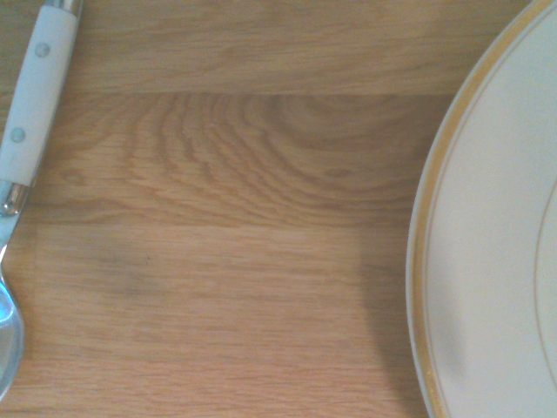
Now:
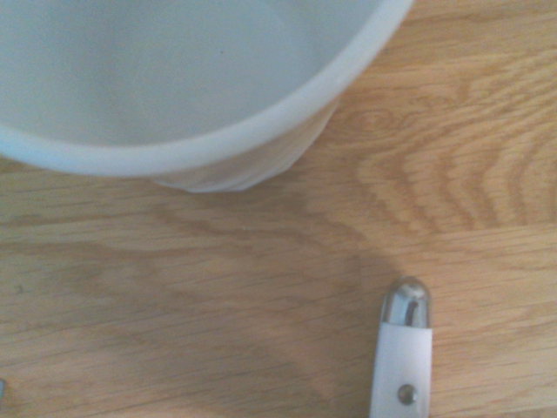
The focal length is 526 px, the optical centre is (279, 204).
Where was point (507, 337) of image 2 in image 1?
[136, 39]
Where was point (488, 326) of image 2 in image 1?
[123, 31]
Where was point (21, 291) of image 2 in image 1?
out of view
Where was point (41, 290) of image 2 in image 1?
out of view
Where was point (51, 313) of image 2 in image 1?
out of view
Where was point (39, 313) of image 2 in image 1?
out of view
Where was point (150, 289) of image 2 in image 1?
out of view
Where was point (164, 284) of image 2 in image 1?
out of view
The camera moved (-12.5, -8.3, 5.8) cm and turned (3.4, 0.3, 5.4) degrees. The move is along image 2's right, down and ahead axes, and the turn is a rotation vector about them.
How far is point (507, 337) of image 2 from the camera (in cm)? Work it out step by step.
Match in image 1: (136, 39)
Lens distortion: small
Corrected for the turn = (136, 39) rotated by (-3.4, -0.3, -5.4) degrees = (122, 86)
Shift in x = 122 - 507 = -385 px
Pixels from centre = 122 - 279 = -157 px
Depth = (focal length × move right - pixels from centre × move ahead) / shift = (526 × (-12.5) - (-157) × 5.8) / (-385) = (-6575 - (-910.6)) / (-385) = -5664.4 / (-385) = 14.7 cm
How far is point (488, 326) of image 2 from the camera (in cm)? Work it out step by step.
Match in image 1: (123, 31)
Lens distortion: small
Corrected for the turn = (123, 31) rotated by (-3.4, -0.3, -5.4) degrees = (109, 80)
Shift in x = 109 - 488 = -379 px
Pixels from centre = 109 - 279 = -170 px
Depth = (focal length × move right - pixels from centre × move ahead) / shift = (526 × (-12.5) - (-170) × 5.8) / (-379) = (-6575 - (-986)) / (-379) = -5589 / (-379) = 14.7 cm
